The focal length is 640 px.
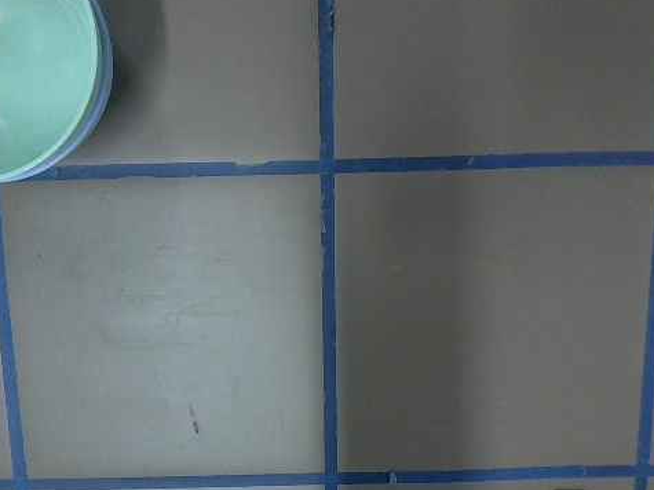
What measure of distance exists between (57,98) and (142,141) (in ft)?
0.201

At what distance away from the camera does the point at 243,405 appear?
477 mm

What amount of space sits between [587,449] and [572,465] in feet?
0.057

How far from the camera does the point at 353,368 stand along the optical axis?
1.562 feet

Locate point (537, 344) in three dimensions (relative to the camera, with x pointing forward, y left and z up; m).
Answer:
(0.479, -0.157, -0.075)

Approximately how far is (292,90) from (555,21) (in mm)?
184

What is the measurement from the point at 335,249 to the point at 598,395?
229 mm

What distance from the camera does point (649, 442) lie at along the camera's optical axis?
491 millimetres

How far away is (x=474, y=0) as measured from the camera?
0.444m

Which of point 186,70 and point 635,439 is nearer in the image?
point 186,70

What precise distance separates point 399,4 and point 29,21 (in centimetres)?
24.6

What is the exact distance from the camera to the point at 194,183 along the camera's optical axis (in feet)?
1.487

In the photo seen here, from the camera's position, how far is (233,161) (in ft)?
1.484

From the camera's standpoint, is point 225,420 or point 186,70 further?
point 225,420

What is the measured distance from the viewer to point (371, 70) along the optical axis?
448 millimetres

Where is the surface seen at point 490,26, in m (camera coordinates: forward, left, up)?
(0.447, -0.111, 0.148)

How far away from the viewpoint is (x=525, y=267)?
0.471 meters

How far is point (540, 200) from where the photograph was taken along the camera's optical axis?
464 millimetres

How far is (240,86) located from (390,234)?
148 mm

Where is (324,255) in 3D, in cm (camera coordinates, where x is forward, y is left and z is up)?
(46.4, 0.2, -0.8)
